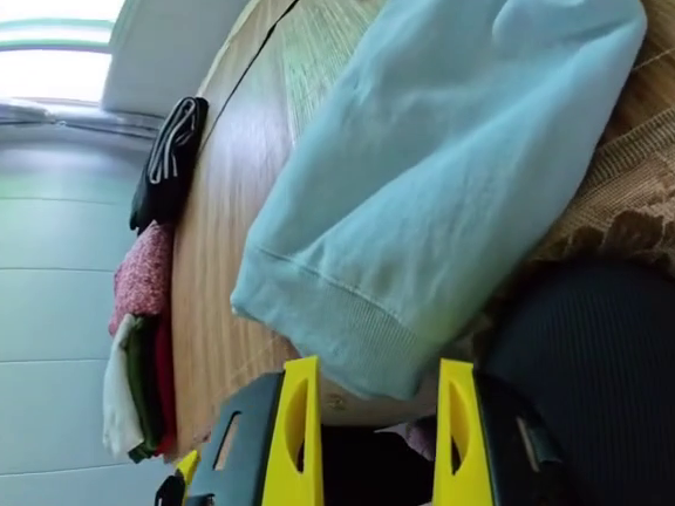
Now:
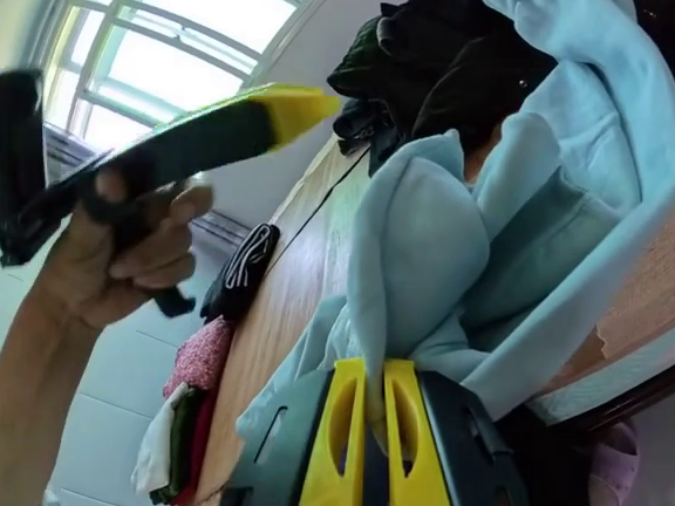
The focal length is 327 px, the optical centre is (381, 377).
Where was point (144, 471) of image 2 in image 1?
[114, 431]
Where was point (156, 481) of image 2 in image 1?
[129, 441]
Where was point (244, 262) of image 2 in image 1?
[168, 148]
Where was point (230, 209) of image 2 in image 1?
[146, 103]
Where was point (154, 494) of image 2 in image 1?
[132, 454]
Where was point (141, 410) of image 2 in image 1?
[92, 354]
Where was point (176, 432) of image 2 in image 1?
[134, 377]
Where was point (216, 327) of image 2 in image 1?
[151, 236]
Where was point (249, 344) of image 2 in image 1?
[194, 246]
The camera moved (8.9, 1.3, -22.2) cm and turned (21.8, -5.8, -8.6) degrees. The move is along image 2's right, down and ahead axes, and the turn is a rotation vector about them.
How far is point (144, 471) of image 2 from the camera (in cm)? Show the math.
Match in image 1: (114, 431)
Lens distortion: too large to triangulate
Depth by eye: about 107.3 cm
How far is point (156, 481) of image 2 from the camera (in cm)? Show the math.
Match in image 1: (129, 441)
Lens distortion: too large to triangulate
Depth by eye: about 102.3 cm
